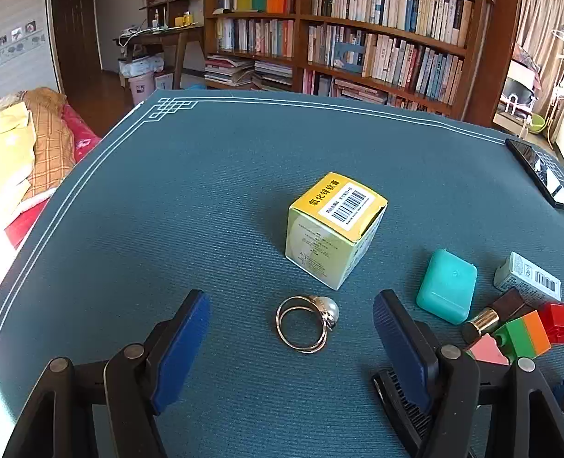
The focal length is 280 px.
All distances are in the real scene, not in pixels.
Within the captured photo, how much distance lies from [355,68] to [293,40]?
0.364 meters

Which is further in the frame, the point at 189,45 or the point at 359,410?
the point at 189,45

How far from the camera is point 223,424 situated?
122mm

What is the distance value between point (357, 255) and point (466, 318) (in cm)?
8.8

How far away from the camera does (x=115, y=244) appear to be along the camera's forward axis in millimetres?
200

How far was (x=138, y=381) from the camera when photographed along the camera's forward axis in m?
0.063

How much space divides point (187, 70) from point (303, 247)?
7.194 feet

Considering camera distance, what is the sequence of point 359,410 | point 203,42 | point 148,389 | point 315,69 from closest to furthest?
point 148,389 < point 359,410 < point 315,69 < point 203,42

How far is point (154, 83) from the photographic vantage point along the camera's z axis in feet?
7.394

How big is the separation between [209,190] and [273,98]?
229mm

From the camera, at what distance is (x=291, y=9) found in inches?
44.60

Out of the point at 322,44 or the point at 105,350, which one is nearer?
the point at 105,350

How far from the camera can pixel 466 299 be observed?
15.7 centimetres

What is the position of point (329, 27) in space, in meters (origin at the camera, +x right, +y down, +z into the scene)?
(0.214, -0.939, 1.065)

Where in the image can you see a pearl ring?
(306, 323)

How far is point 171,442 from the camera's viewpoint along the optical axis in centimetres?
11.1

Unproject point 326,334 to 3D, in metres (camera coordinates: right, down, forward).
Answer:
(0.026, 0.063, 0.159)

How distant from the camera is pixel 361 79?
1087 millimetres
